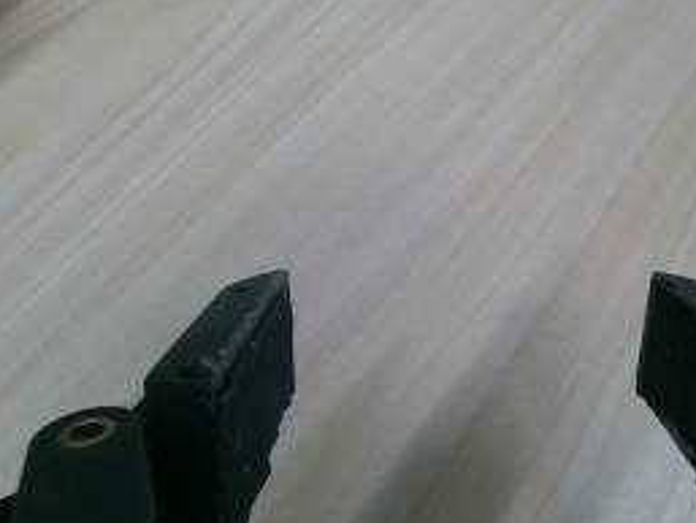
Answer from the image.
Check whether the surface at (423, 337) lies at a greater depth than the surface at (106, 79). -> No
Report the point-to-point distance between the surface at (315, 166) and the surface at (645, 499). -> About 11 centimeters
What depth does the camera see the surface at (391, 23) at? -> About 18 centimeters
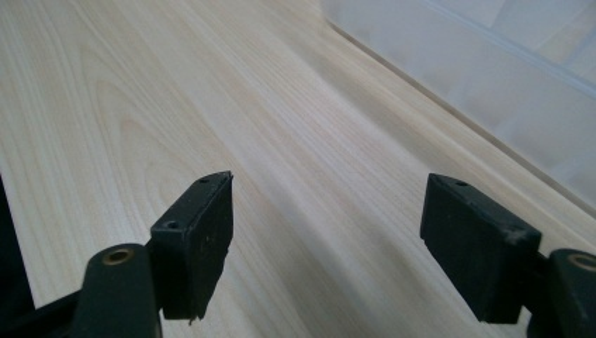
Check whether the surface at (461, 206) lies at a greater depth than the surface at (47, 206). -> No
Report the point-to-point distance between the surface at (581, 131) and the surface at (61, 131). -> About 24 centimeters
What depth does the camera see the surface at (581, 131) at? -> About 10 centimeters
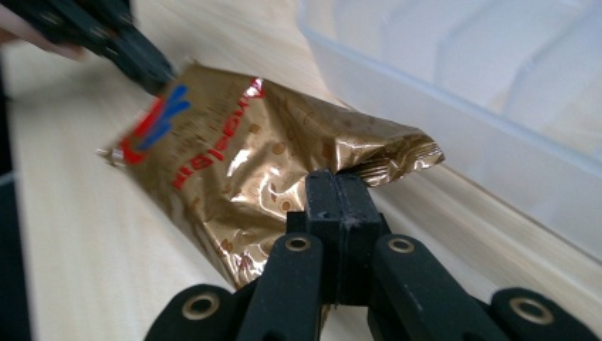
Check whether the surface at (119, 300) lies at a greater depth than the surface at (16, 274). -> No
Report the point-to-point distance between the surface at (119, 300) and the surface at (409, 63). -> About 21 centimeters
What depth does the camera see the surface at (409, 63) at? -> About 19 centimeters
